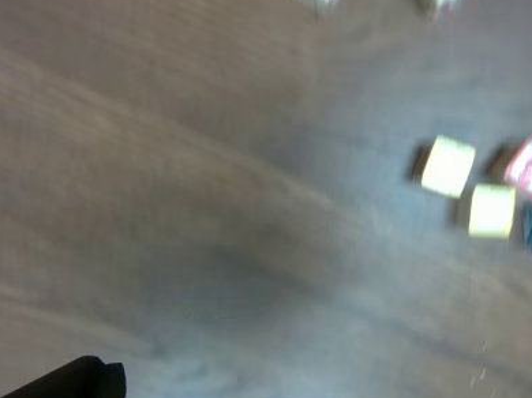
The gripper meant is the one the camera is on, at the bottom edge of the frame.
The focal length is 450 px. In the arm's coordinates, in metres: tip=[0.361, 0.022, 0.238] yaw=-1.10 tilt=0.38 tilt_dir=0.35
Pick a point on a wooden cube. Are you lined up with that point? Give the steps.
Wooden cube: at (450, 157)
Spot straight below the gripper: (309, 247)
Gap right in the picture ≈ 0.096 m
Gap up in the picture ≈ 0.067 m
Picture right, in the arm's axes = (cos(yaw), sin(yaw)) = (cos(-1.10), sin(-1.10)) = (0.454, -0.891)
Picture up, in the arm's axes = (-sin(yaw), cos(yaw)) = (0.891, 0.454)
Move = gap right * picture right + gap up * picture up = 0.096 * (0.454, -0.891) + 0.067 * (0.891, 0.454) = (0.103, -0.055) m
Goal = tip + move = (0.361, 0.022) + (0.103, -0.055) = (0.464, -0.033) m
Length of the move = sqrt(0.103^2 + (-0.055)^2) = 0.117 m
Lined up (within 0.02 m)? 0.117 >= 0.02, so no
